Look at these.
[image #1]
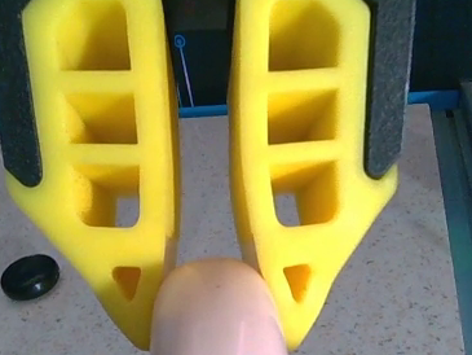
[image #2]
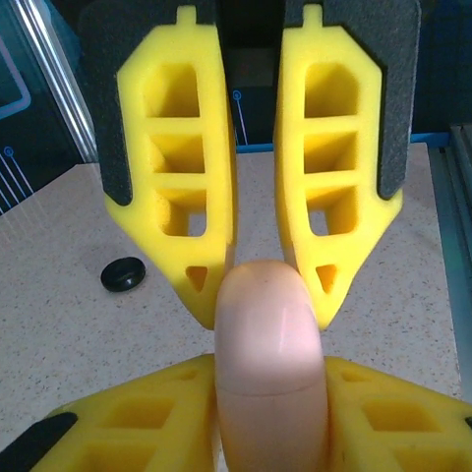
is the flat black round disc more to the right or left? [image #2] left
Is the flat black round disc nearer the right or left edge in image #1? left
